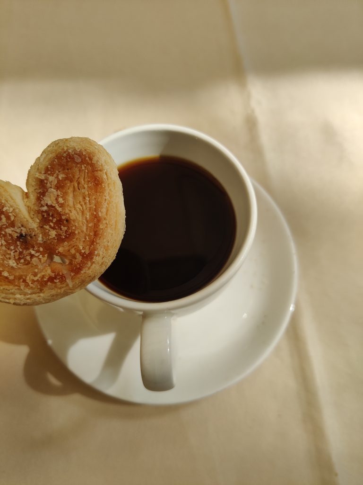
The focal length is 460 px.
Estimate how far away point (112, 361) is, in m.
0.227
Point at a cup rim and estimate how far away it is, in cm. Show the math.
Location: (232, 264)
Edges: (167, 310), (206, 135)
Apparent size = √((206 - 167)² + (310 - 135)²) = 179 px
Physical size ≈ 7.7 cm
Distance from the camera = focal length · physical size / apparent size = 460 · 7.7 / 179 = 19.8 cm
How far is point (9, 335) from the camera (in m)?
0.246
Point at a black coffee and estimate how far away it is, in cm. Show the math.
Location: (170, 230)
Edges: (153, 300), (186, 161)
Apparent size = √((186 - 153)² + (300 - 161)²) = 143 px
Physical size ≈ 7.5 cm
Distance from the camera = focal length · physical size / apparent size = 460 · 7.5 / 143 = 24.1 cm
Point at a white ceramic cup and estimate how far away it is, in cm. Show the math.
Location: (243, 240)
Edges: (162, 390), (195, 130)
Apparent size = √((195 - 162)² + (390 - 130)²) = 262 px
Physical size ≈ 12.2 cm
Distance from the camera = focal length · physical size / apparent size = 460 · 12.2 / 262 = 21.4 cm
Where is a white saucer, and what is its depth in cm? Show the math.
Location: (198, 332)
Edges: (68, 367), (295, 285)
Apparent size = √((295 - 68)² + (367 - 285)²) = 241 px
Physical size ≈ 12.1 cm
Distance from the camera = focal length · physical size / apparent size = 460 · 12.1 / 241 = 23.1 cm
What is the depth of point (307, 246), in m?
0.269
